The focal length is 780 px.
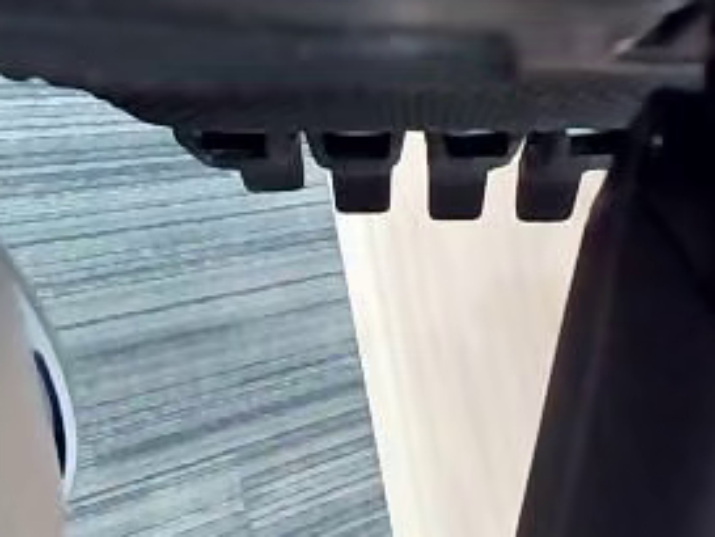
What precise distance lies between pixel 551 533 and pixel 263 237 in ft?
2.070

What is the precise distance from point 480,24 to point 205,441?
2.079 feet

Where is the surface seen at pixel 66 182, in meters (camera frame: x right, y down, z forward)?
(-0.220, -0.065, 0.620)

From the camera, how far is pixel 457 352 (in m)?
0.706

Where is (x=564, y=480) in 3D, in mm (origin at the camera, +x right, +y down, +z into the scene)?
(16, 17, 62)

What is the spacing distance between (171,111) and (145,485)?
600 mm

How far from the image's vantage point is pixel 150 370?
2.092 ft

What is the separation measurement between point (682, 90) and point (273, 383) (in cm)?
63.9

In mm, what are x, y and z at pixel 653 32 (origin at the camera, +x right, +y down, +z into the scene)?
(22, -17, 55)

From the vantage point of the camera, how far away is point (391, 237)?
0.702 metres

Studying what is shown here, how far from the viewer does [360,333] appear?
2.353 ft

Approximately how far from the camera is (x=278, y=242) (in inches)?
27.21

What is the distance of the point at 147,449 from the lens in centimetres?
63.4

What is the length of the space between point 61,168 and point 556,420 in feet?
2.005

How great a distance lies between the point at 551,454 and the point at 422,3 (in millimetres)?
38

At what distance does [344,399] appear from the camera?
709mm

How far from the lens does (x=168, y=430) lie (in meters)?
0.641

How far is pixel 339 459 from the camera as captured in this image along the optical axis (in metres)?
0.702
